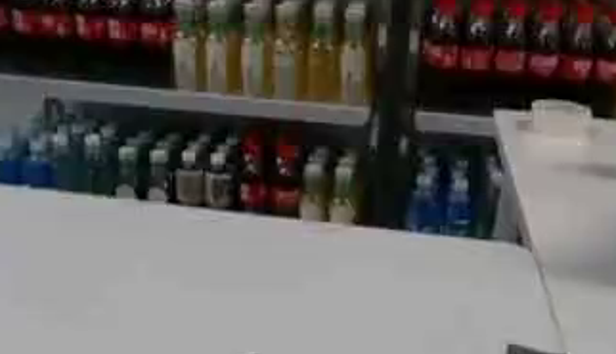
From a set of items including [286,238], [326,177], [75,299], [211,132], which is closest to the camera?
[75,299]

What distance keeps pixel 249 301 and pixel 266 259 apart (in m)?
0.07

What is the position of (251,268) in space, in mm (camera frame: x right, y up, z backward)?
(-48, -81, -561)

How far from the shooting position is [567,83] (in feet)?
4.35

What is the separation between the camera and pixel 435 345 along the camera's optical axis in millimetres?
460

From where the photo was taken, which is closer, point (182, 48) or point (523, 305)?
point (523, 305)

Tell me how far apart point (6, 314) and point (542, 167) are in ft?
2.25

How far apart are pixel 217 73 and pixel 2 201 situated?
80.0 centimetres

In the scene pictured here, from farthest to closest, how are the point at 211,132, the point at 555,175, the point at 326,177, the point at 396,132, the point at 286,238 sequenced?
the point at 211,132
the point at 326,177
the point at 396,132
the point at 555,175
the point at 286,238

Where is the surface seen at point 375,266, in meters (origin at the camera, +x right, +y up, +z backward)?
(0.063, -0.083, -0.573)

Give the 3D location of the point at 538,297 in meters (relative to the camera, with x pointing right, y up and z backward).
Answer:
(0.202, -0.105, -0.530)

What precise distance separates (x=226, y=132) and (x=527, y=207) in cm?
105.6

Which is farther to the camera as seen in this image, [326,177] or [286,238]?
[326,177]

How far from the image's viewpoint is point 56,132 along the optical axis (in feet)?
5.42

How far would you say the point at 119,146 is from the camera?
1.58 m

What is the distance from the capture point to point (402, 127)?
1301 millimetres

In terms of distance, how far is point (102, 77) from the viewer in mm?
1468

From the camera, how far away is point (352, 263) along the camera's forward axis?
579 mm

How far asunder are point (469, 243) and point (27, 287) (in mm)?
399

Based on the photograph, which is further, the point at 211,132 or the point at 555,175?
the point at 211,132

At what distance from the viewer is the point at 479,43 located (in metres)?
1.33

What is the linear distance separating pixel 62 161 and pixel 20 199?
889 millimetres

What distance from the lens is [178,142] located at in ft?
5.24
